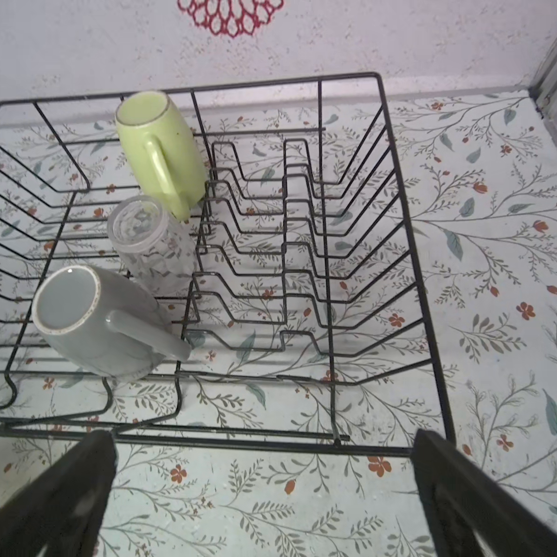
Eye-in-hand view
Input: Say how far the rack at column 301, row 316 is from the lime-green mug at column 155, row 134. In inches, please. No need to be exact. Leave out the unit.
Output: 9
Input: For a 4.7 in opening, is the lime-green mug narrow enough?
Output: Yes.
Input: Please report the distance between the lens and the rack. In inches, please. No need to be exact. Leave out the unit.
Output: 13
